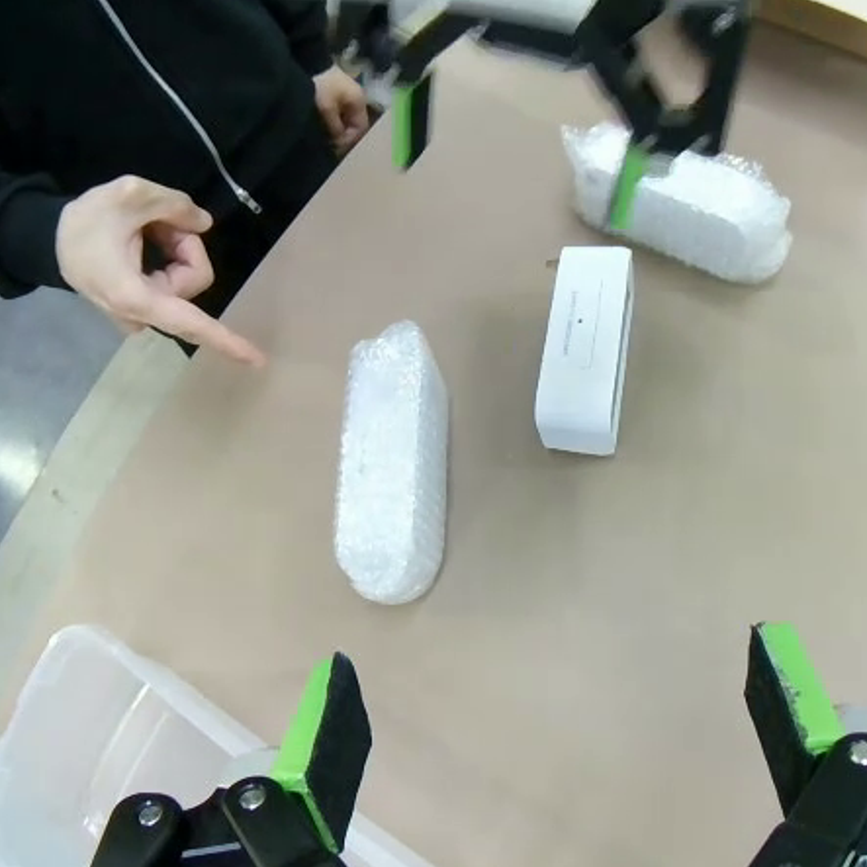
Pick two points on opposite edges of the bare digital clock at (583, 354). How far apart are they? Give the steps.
Physical size ≈ 13.9 cm
Edges: (573, 452), (594, 248)
Size in pixels = √((594 − 573)² + (452 − 248)²) = 205 px
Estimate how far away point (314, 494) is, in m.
0.504
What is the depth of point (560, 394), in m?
0.431
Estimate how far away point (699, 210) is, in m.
0.458
